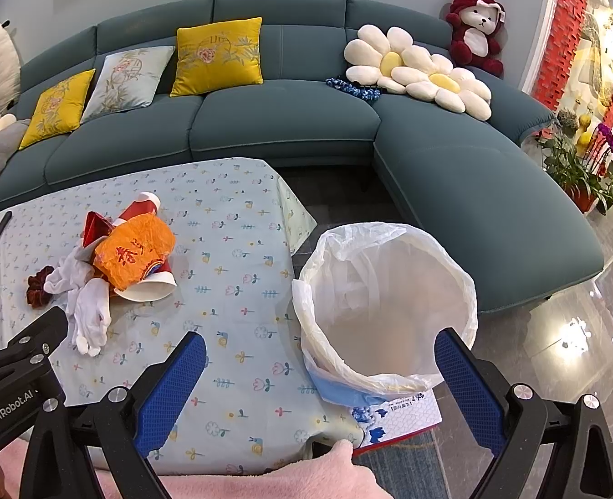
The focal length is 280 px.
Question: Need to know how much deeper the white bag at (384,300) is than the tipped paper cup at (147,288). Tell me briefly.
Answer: Something like 166 mm.

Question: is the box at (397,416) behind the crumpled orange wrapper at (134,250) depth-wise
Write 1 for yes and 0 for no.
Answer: 1

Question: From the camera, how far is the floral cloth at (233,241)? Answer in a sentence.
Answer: The floral cloth at (233,241) sits about 438 mm away.

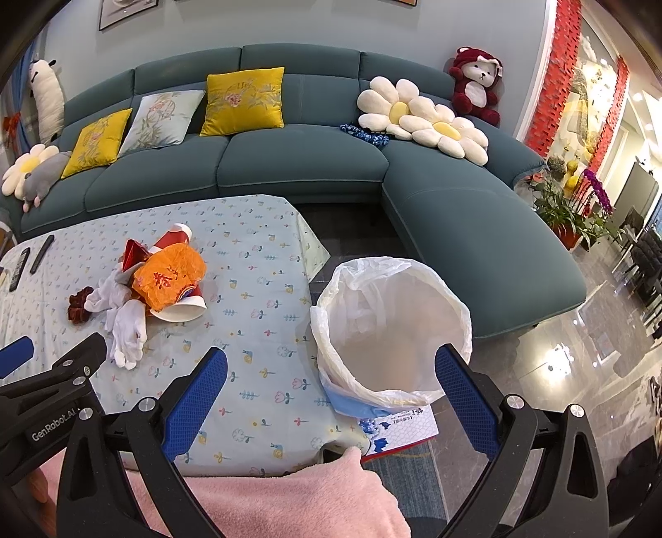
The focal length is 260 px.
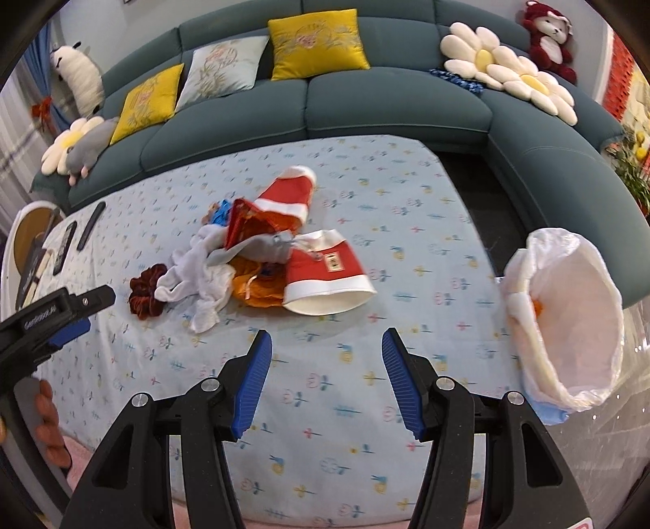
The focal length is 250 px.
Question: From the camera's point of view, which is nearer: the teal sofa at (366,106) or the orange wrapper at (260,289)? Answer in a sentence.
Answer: The orange wrapper is closer.

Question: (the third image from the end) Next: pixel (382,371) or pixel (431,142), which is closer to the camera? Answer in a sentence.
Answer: It's pixel (382,371).

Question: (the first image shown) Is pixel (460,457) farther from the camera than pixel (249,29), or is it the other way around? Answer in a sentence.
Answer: Pixel (249,29) is the farther one.

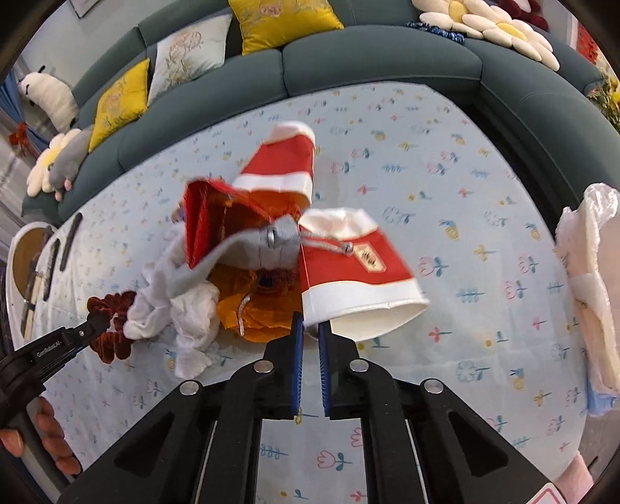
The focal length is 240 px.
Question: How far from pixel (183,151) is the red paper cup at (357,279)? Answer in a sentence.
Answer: I'd say 367 mm.

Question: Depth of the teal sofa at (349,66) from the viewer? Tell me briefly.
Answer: 529 mm.

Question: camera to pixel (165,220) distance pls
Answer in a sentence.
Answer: The camera is 263 mm from pixel (165,220).

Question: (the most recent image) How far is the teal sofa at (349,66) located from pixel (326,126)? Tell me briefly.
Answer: About 487 mm.

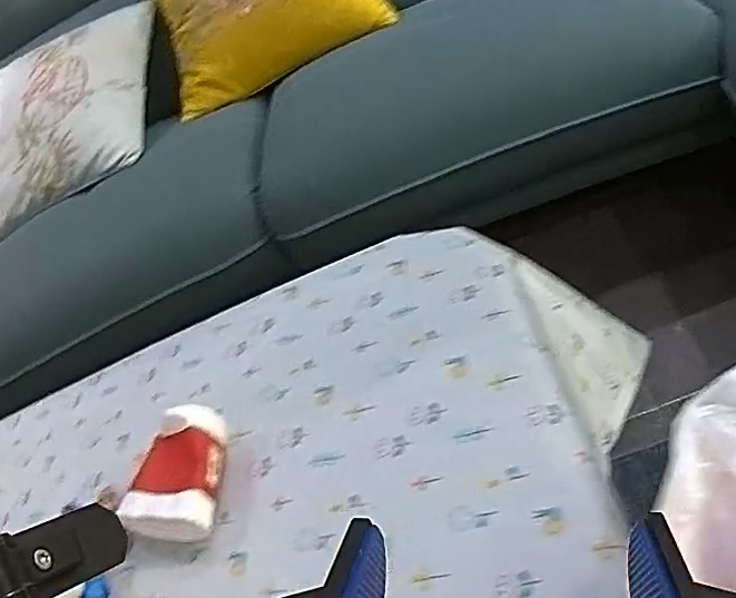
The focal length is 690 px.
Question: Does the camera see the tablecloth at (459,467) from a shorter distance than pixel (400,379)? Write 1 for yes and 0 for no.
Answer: 1

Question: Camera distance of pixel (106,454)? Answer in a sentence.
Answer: I'd estimate 546 mm.

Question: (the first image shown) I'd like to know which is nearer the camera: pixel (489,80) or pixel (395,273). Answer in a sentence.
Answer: Pixel (395,273) is closer.

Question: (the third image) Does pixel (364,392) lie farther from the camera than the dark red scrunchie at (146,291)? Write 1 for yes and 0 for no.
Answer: 0

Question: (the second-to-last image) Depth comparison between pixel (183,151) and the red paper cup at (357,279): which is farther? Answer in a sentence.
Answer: I think pixel (183,151).

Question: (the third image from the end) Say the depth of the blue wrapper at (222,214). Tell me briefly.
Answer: 319 mm.

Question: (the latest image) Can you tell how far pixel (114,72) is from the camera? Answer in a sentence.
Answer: The camera is 1229 mm from pixel (114,72).

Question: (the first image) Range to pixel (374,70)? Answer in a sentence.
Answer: That's 1203 mm.

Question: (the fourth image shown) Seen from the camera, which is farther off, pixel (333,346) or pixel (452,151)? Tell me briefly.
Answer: pixel (452,151)

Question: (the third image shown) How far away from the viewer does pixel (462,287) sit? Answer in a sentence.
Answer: That's 262 mm.

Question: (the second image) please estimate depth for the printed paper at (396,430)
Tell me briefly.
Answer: About 488 mm from the camera.

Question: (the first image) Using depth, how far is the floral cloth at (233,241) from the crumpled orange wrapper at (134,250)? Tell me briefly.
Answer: About 159 mm apart.

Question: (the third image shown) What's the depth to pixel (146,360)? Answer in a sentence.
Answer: Its depth is about 247 mm.

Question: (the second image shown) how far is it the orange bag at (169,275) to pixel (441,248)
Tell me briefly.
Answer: Somewhere around 655 mm.

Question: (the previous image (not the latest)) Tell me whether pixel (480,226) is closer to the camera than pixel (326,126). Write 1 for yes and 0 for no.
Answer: 1

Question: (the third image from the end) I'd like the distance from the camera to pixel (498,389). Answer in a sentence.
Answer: It's about 197 mm away.

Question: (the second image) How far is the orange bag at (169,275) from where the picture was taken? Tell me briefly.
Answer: Depth: 329 mm.

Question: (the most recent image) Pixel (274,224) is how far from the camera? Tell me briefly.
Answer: Close to 965 mm.

